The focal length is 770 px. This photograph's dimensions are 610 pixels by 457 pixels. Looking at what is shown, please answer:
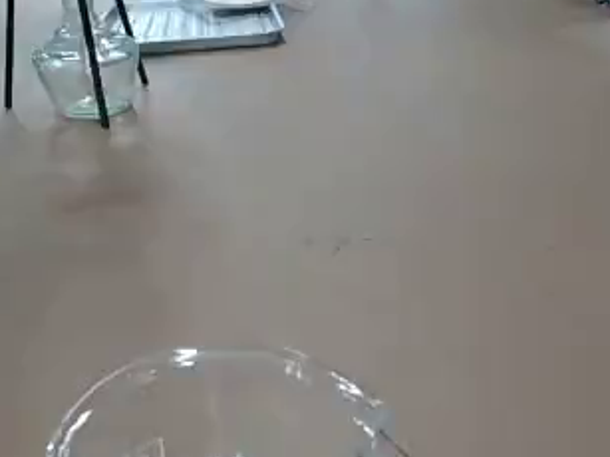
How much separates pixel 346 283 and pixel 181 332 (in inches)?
2.95

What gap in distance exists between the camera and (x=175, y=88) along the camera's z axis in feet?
2.079

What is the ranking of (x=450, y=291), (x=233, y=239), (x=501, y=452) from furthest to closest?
(x=233, y=239) → (x=450, y=291) → (x=501, y=452)

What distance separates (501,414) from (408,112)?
12.79 inches

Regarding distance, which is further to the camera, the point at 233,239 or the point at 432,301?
the point at 233,239

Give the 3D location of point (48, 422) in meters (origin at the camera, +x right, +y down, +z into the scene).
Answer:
(-0.085, 0.065, 0.253)

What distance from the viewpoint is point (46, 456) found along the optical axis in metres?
0.238

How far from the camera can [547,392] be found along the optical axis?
259 millimetres

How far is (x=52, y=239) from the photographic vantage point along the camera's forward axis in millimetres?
380

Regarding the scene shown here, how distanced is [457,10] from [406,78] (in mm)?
302

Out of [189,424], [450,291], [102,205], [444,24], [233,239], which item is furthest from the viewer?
[444,24]

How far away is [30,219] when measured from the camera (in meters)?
0.401

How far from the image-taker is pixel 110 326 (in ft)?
1.001

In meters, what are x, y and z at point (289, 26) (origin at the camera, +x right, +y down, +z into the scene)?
(-0.018, -0.223, 0.848)

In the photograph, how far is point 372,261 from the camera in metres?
0.346

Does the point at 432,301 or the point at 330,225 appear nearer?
the point at 432,301

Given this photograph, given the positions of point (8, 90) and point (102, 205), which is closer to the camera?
point (102, 205)

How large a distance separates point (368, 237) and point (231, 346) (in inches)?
4.20

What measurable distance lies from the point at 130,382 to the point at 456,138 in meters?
0.360

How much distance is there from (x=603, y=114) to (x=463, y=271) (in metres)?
0.247

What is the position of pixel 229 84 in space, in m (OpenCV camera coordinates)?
(-0.063, -0.119, 0.632)

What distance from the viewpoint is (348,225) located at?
0.382 m

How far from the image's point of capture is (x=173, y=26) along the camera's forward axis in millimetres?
826
